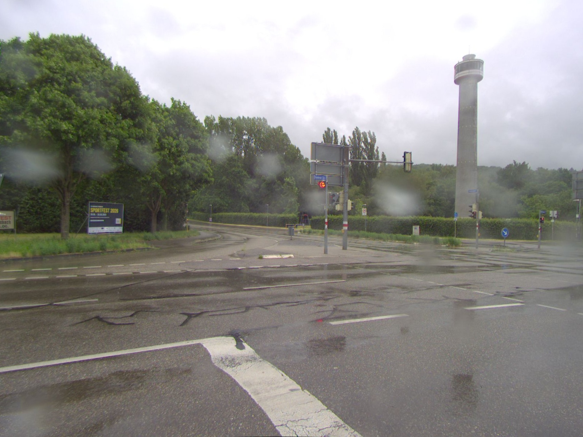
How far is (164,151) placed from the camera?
27.4 metres

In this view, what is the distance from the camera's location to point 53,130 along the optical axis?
17525 mm

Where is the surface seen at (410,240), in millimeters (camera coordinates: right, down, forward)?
(10699, 1879, 32602)

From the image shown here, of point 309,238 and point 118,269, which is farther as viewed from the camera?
point 309,238

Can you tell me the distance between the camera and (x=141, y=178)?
2677 centimetres

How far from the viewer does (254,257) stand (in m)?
14.2

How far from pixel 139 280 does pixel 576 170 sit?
3975 cm

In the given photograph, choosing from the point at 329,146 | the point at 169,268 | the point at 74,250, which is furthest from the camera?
the point at 329,146

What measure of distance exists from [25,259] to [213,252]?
22.8 feet

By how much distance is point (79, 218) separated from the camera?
38.1 metres

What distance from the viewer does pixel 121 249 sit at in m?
17.2

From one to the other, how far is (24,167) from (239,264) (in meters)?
18.0

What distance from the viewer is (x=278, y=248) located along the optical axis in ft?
60.7

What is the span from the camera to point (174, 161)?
99.4ft

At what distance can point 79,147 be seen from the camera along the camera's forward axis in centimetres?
1814

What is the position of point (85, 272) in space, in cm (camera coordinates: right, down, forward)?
(-585, 146, 997)

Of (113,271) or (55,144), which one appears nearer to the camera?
(113,271)

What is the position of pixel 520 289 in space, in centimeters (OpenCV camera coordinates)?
(520, 156, 835)

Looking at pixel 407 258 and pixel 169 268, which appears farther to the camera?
pixel 407 258

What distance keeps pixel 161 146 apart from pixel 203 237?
39.4 ft

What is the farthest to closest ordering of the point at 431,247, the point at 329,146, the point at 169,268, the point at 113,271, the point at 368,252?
the point at 431,247, the point at 329,146, the point at 368,252, the point at 169,268, the point at 113,271

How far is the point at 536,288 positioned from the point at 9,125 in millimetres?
22521

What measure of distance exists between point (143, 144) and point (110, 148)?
7.38ft
